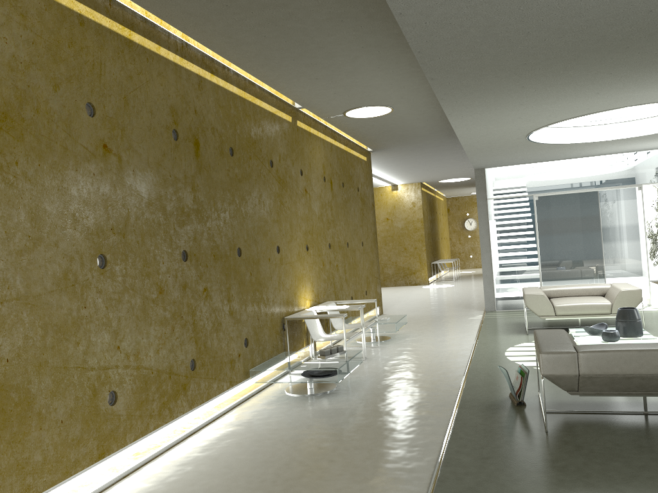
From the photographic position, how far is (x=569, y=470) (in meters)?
3.37

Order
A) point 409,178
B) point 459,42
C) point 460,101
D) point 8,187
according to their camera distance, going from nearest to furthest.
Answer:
point 8,187 → point 459,42 → point 460,101 → point 409,178

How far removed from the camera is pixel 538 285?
413 inches

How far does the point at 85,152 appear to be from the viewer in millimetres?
3660

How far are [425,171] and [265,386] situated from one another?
10.5 m

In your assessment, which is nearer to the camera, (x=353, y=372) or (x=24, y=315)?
(x=24, y=315)

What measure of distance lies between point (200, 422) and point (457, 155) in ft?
31.8

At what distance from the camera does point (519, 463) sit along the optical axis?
3535 millimetres

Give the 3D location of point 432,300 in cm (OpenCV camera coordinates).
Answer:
(242, 128, 1339)

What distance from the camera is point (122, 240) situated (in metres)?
3.95

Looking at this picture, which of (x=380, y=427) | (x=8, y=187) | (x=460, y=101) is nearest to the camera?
(x=8, y=187)

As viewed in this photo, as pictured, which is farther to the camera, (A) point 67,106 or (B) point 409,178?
(B) point 409,178

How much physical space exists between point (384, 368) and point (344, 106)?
3487 millimetres

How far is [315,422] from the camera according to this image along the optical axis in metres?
4.68

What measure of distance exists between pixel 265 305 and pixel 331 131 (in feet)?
12.8

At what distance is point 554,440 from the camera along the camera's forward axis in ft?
12.7

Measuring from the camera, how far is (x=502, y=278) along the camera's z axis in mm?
10671

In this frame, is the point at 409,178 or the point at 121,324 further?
the point at 409,178

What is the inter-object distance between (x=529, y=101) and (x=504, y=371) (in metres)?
2.63

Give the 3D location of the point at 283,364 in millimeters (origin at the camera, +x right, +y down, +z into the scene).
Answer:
(-459, 1177, 5689)

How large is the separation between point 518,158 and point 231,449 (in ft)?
24.6

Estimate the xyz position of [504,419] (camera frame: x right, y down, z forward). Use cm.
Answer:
(135, 133, 439)

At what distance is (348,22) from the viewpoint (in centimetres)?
479
